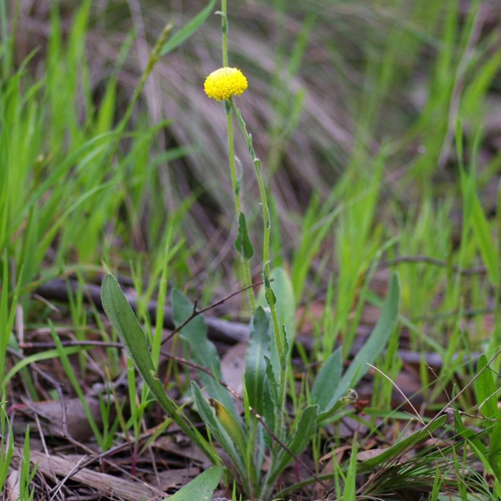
Q1. Please estimate how far the brown twig at (209,308) lies from the green stem at (268,292). Report lengths in cm. Leave out the unit.
A1. 6.7

Q2. Which is closer to where the photo was taken from, the yellow flower head at (225,83) or the brown twig at (209,308)?
A2. yellow flower head

Q3. What's the biggest dimension of the green leaf at (143,352)? Report lengths in cm. Leave out the unit.
A3. 11.9

Q4. The length of the green stem at (268,292) is what? Report lengths in cm. Leave out the unit.
A4. 21.2

Q5. how long is the brown twig at (209,308) actually, not in the image
Report lengths in cm. Leave out the unit.
A5. 8.2

